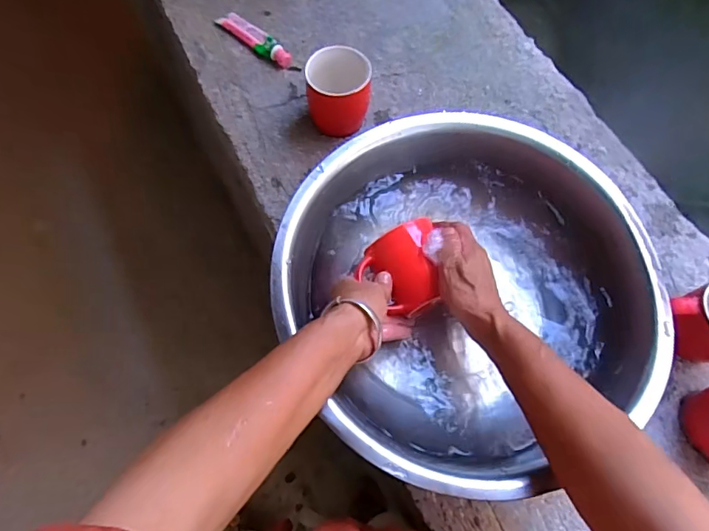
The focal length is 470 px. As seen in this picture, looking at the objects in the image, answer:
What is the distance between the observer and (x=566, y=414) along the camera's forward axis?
0.34m

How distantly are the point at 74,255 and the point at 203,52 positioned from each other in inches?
43.07

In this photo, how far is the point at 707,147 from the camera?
1747 mm

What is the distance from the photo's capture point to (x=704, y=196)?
176.0 cm

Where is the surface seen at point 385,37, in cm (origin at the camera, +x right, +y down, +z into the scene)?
(4.5, -33.3, 69.1)

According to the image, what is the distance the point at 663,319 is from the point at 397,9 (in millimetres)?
561

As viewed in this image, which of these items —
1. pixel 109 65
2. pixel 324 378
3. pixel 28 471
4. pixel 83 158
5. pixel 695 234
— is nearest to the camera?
pixel 324 378

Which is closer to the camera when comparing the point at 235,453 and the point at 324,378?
the point at 235,453

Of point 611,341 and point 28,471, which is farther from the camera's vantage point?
point 28,471

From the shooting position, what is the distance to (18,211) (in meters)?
1.51

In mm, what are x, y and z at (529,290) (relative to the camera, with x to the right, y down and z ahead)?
(189, 27, 510)

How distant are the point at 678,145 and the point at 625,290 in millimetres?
1739

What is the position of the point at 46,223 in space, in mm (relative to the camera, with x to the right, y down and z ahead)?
(-989, -134, 1518)

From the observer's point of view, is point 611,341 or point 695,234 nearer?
point 611,341

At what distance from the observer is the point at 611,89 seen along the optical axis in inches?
77.87

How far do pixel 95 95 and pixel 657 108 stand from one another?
87.11 inches

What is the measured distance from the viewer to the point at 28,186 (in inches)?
60.58

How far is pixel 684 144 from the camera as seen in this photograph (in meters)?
1.80

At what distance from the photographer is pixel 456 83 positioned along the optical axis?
2.174 ft

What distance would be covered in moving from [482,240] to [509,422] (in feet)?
0.63

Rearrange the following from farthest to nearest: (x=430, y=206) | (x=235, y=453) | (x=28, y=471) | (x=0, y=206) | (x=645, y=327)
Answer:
(x=0, y=206) → (x=28, y=471) → (x=430, y=206) → (x=645, y=327) → (x=235, y=453)

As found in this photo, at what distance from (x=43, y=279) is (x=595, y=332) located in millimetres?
1516

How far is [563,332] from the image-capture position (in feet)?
1.60
